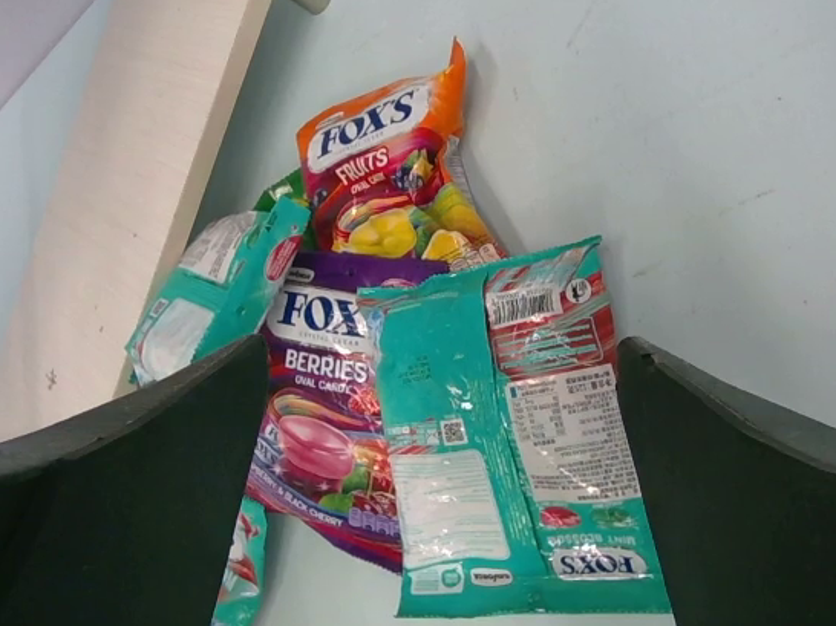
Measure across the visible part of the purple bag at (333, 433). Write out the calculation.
Physical size: about 16.2 cm
Edges: (318, 531), (361, 256)
Size in pixels = sqrt((361 - 318)^2 + (531 - 256)^2) = 278 px
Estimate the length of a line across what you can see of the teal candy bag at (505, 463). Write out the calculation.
Physical size: about 16.2 cm
Edges: (469, 272), (534, 612)
Size in pixels = sqrt((534 - 469)^2 + (612 - 272)^2) = 346 px
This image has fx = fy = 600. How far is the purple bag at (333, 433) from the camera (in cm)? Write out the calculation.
Distance from the camera = focal length * physical size / size in pixels = 600 * 16.2 / 278 = 35.0 cm
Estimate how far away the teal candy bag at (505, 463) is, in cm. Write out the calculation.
Distance from the camera = focal length * physical size / size in pixels = 600 * 16.2 / 346 = 28.1 cm
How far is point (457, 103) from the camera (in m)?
0.328
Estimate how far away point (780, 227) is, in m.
0.259
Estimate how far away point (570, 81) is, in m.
0.324
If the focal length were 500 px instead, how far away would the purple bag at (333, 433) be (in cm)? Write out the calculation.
Distance from the camera = focal length * physical size / size in pixels = 500 * 16.2 / 278 = 29.1 cm
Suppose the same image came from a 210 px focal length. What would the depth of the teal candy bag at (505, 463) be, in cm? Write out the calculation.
Distance from the camera = focal length * physical size / size in pixels = 210 * 16.2 / 346 = 9.8 cm
